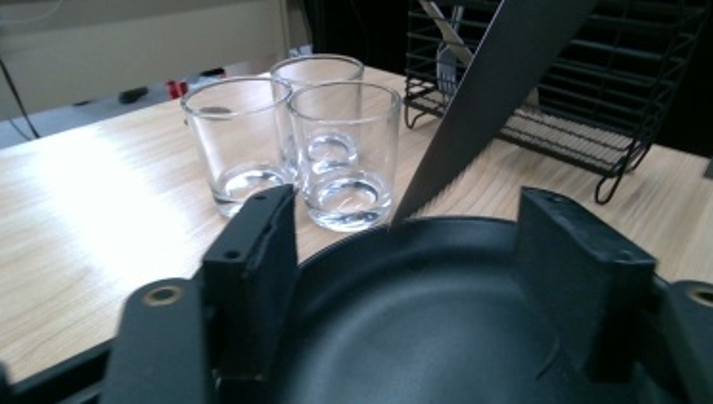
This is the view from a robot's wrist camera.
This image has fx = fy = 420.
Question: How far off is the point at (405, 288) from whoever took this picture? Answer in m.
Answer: That's 0.22 metres.

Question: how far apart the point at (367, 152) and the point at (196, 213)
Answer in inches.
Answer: I get 6 inches.

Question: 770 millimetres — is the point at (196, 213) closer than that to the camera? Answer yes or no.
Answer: yes

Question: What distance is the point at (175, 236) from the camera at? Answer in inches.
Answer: 12 inches, roughly.

